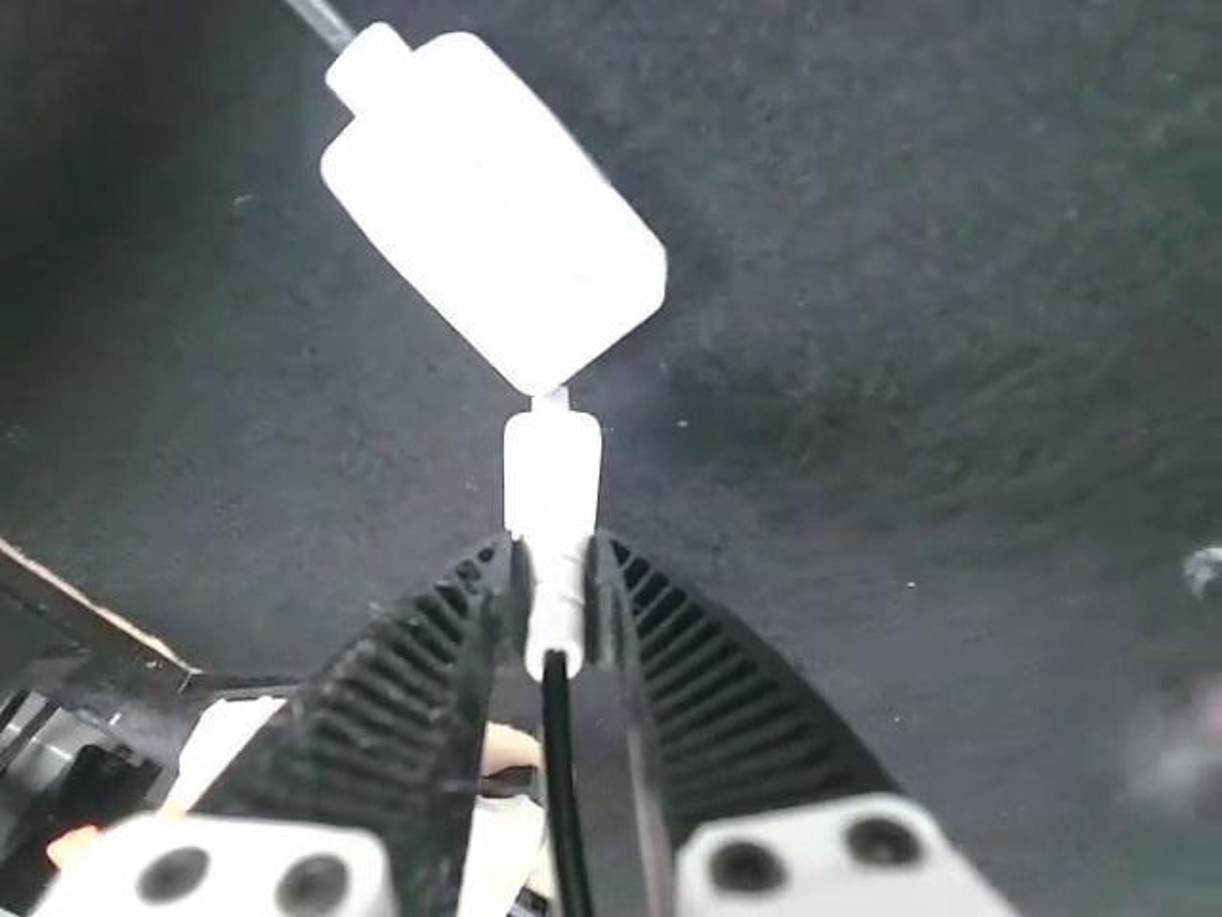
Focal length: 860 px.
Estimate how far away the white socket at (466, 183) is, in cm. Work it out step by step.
True span ≈ 5.6 cm
Edge pixels: (345, 47), (610, 345)
Span in pixels = √((610 − 345)² + (345 − 47)²) = 399 px
Distance = focal length × true span ÷ span in pixels = 860 × 5.6 ÷ 399 = 12.1 cm
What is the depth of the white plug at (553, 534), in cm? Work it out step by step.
True span ≈ 3.7 cm
Edge pixels: (553, 400), (553, 650)
Span in pixels = 650 − 400 = 250 px
Distance = focal length × true span ÷ span in pixels = 860 × 3.7 ÷ 250 = 12.7 cm
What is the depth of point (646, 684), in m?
0.10
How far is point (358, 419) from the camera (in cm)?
17.0
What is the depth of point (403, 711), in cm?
9.4
